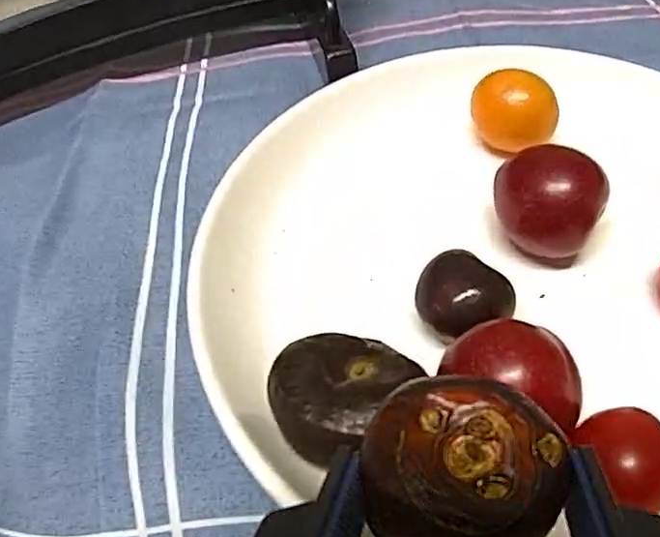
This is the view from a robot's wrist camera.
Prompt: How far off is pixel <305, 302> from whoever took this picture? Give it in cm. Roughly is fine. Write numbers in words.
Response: twenty-one centimetres

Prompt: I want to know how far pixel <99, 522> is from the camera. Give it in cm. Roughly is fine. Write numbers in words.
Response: seventeen centimetres

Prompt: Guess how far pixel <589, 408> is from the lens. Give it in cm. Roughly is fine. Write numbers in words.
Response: seventeen centimetres

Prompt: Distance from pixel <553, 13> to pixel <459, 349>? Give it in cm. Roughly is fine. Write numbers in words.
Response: twenty-eight centimetres

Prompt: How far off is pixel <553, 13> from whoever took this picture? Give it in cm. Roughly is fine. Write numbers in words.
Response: thirty-three centimetres

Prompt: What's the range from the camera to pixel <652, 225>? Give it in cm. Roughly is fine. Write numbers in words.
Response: twenty-one centimetres

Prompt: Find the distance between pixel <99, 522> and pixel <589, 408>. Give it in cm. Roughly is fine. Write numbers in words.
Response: sixteen centimetres

